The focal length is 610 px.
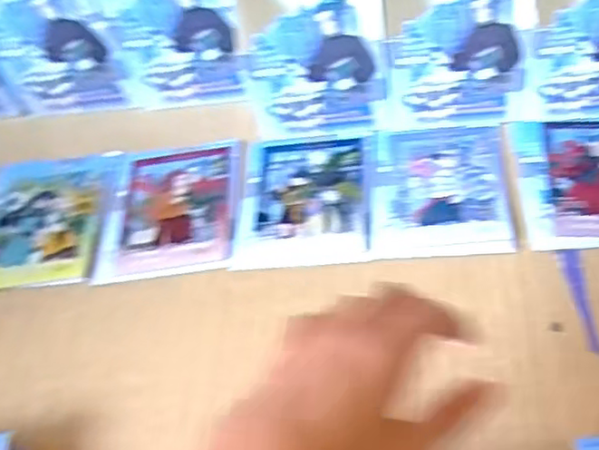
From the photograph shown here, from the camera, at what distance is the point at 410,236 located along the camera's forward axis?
46.9 cm

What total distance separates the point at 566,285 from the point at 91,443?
1.113ft

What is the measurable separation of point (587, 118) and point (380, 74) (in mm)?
184

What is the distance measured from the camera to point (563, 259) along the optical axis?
428 millimetres

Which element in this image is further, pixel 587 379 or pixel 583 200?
pixel 583 200

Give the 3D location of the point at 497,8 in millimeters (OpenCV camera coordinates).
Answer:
(146, -160, 445)

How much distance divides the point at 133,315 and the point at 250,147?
0.181 metres

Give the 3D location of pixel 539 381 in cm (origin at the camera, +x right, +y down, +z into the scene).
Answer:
(15.7, 10.3, 38.1)

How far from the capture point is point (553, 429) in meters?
0.359

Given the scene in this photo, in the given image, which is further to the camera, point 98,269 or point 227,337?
point 98,269

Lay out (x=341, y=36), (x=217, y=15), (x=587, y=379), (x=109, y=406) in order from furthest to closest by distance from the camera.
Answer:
1. (x=217, y=15)
2. (x=341, y=36)
3. (x=109, y=406)
4. (x=587, y=379)

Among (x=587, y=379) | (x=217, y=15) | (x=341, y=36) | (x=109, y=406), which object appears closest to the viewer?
(x=587, y=379)

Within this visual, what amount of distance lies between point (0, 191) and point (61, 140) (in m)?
0.251

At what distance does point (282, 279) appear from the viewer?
473 mm

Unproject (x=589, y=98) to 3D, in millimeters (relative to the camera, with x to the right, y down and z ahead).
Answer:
(244, -107, 493)

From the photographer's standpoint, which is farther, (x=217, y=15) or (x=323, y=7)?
(x=217, y=15)

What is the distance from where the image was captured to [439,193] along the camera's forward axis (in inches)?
19.21

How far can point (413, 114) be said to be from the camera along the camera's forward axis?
1.735 feet

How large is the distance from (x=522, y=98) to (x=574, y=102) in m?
0.045

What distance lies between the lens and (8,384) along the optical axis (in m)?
0.467

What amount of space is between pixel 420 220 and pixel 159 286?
21.0cm

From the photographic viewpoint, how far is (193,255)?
50.3cm

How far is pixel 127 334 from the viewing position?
475 mm
